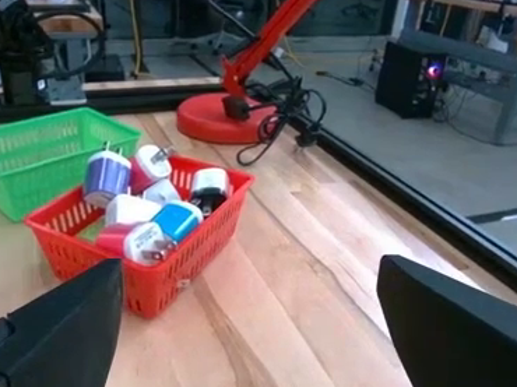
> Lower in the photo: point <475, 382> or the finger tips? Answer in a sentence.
Point <475, 382> is lower in the photo.
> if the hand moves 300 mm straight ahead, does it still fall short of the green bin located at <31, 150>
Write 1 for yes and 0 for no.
1
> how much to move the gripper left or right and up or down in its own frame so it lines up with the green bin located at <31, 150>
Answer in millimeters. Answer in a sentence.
It's 216 mm left and 59 mm down in the gripper's frame.
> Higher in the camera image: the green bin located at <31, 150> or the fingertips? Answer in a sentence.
In the camera image, the green bin located at <31, 150> appears higher than the fingertips.
